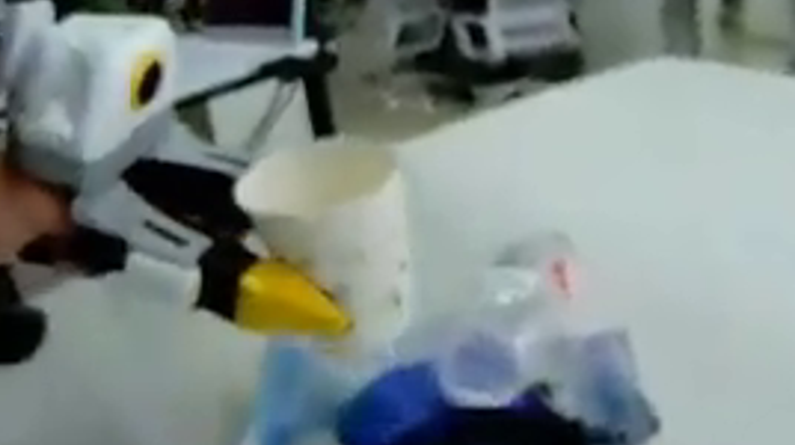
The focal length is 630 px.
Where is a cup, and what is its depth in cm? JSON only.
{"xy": [348, 206], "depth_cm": 24.0}
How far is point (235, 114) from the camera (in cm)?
186.1
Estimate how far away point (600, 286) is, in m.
0.44
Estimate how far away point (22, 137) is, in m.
0.21
